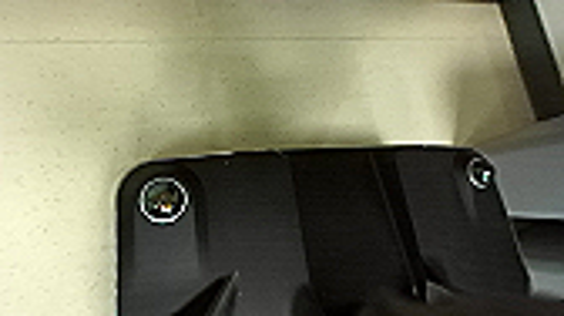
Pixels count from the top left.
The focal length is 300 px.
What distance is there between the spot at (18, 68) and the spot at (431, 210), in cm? 82cm
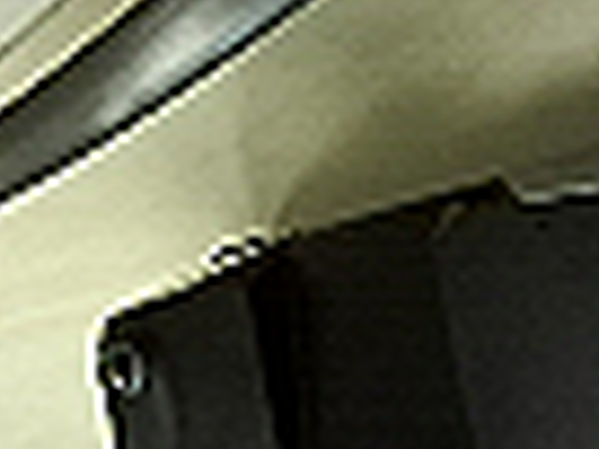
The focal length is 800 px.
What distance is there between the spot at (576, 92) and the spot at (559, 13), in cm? 8cm
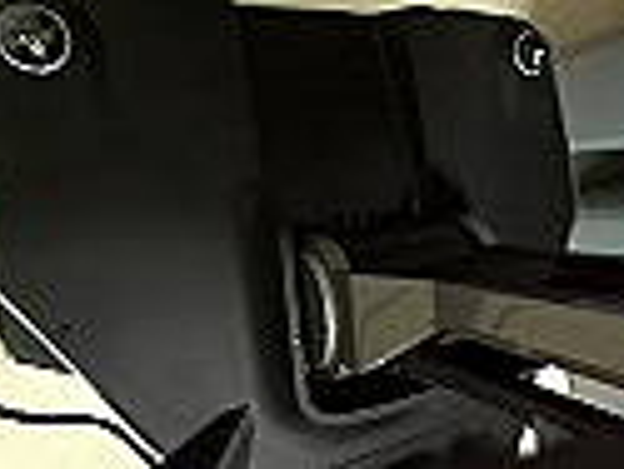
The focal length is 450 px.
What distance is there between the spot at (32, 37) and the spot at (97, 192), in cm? 13cm
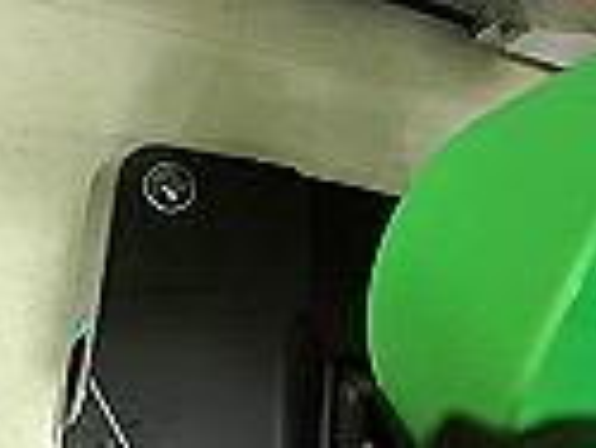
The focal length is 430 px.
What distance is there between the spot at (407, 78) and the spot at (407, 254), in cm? 103cm
